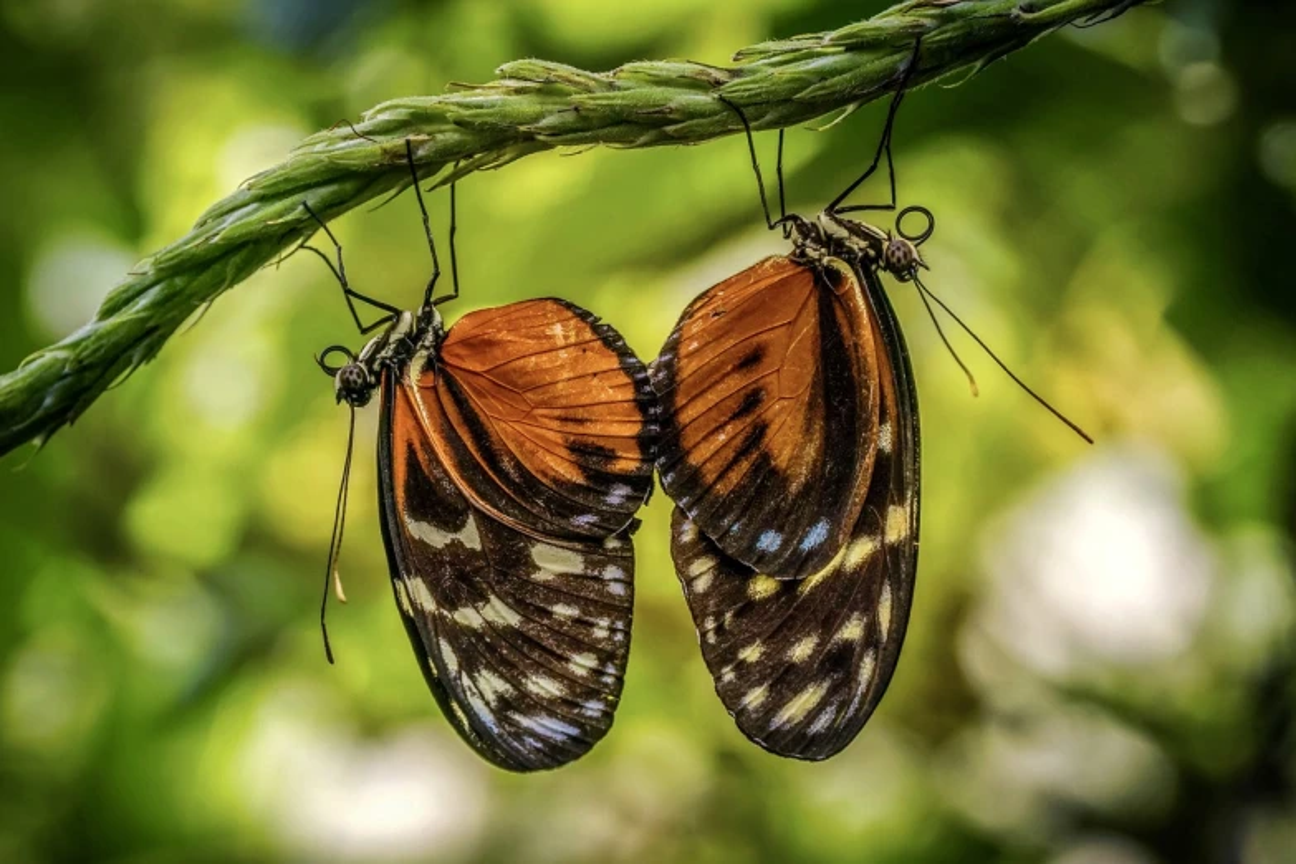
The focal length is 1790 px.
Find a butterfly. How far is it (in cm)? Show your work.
Pixel: (800, 469)
Endpoints: (785, 752), (914, 52)
Span in pixels = sqrt((914 - 785)^2 + (752 - 52)^2) = 712 px
Actual span ≈ 6.3 cm
Depth = focal length * actual span / span in pixels = 1790 * 6.3 / 712 = 15.8 cm
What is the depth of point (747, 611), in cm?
15.9
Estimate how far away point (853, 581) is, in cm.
16.4
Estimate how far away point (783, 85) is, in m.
0.131
